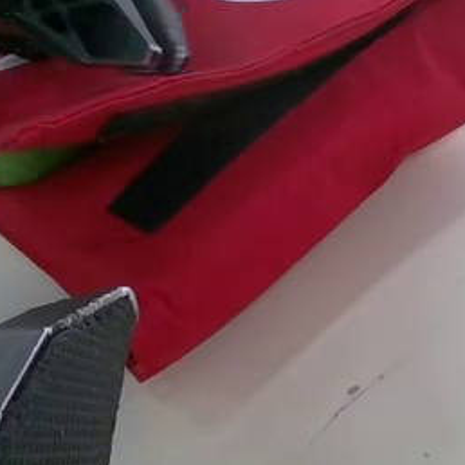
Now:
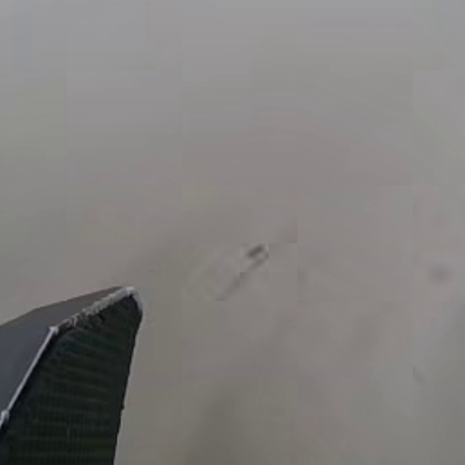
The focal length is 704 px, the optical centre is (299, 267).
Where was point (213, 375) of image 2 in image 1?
[310, 456]
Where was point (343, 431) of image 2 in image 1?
out of view
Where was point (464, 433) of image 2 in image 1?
out of view
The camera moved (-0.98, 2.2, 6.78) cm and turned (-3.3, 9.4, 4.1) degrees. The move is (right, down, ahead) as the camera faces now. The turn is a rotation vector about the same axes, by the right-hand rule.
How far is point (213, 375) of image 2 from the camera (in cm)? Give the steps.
Match in image 1: (310, 456)
Lens distortion: small
Corrected for the turn = (310, 456) rotated by (3.3, -9.4, -4.1) degrees = (207, 418)
Parallax in y = 418 - 375 = 43 px
Pixels from centre = 418 - 267 = 151 px
Depth = (focal length × move down - pixels from centre × move ahead) / parallax = (704 × 2.2 - 151 × 6.78) / 43 = (1548.8 - 1023.78) / 43 = 525.02 / 43 = 12.2 cm
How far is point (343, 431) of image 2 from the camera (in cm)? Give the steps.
Match in image 1: out of view, so can't triangulate
Depth ≈ 11.5 cm
